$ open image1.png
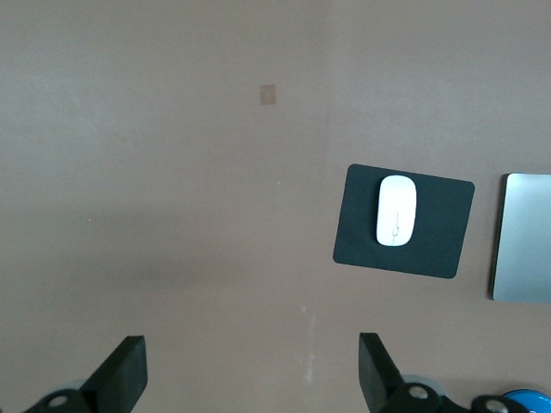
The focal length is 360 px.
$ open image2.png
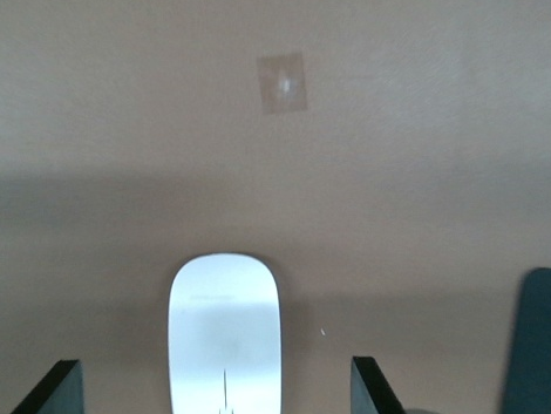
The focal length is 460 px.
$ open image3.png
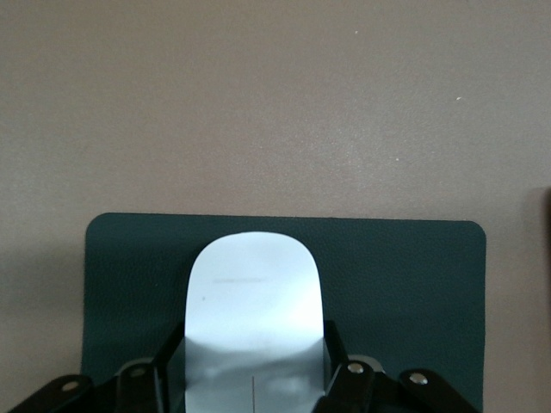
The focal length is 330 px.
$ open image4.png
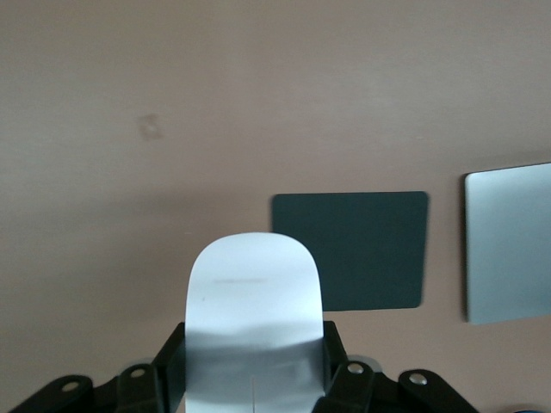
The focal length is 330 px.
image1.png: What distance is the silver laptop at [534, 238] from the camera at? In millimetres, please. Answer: About 577 mm.
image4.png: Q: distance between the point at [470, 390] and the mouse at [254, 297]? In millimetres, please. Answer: About 509 mm.
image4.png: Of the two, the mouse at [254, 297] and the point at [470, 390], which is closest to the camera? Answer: The mouse at [254, 297].
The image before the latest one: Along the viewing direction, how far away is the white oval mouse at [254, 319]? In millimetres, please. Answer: About 144 mm.
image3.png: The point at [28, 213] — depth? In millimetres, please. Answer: About 153 mm.
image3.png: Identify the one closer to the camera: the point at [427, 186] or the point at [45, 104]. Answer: The point at [45, 104].
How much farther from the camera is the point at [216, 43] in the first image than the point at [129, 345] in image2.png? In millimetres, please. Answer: 291 mm.
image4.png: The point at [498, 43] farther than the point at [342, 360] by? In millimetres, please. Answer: About 282 mm.
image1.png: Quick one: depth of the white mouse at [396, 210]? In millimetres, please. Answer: About 558 mm.
